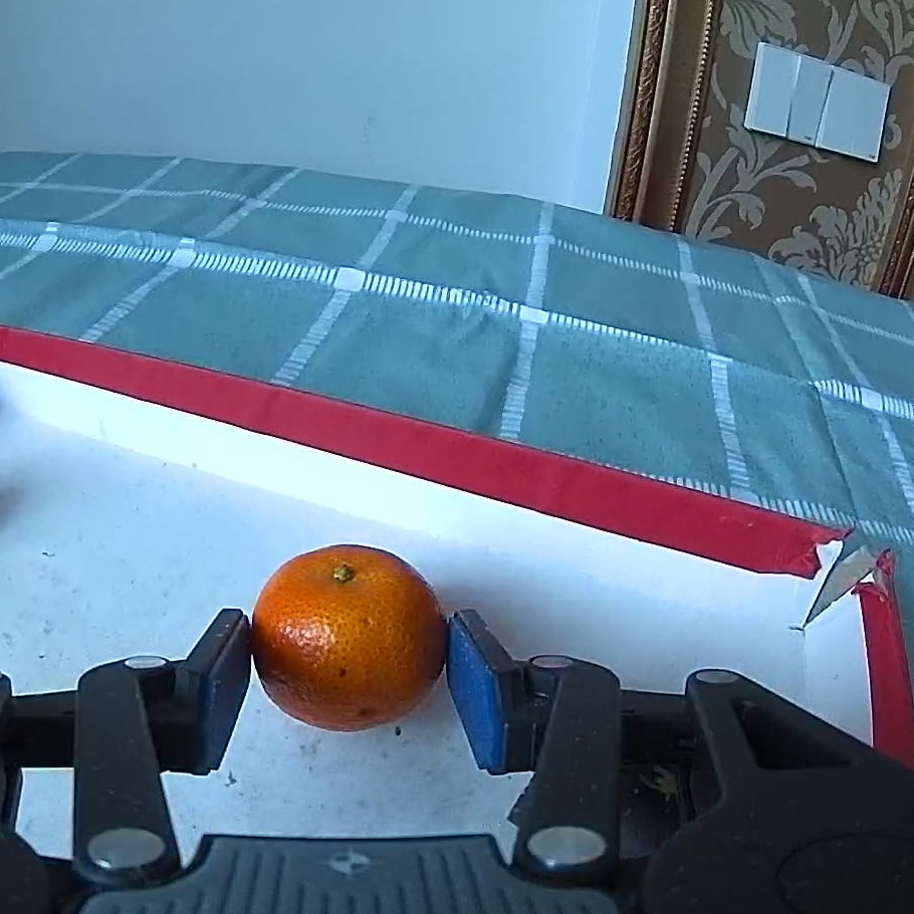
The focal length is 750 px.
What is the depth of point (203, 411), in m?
0.23
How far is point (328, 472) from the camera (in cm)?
21.9
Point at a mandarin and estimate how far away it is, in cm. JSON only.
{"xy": [349, 638], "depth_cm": 12.7}
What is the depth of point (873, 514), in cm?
23.8
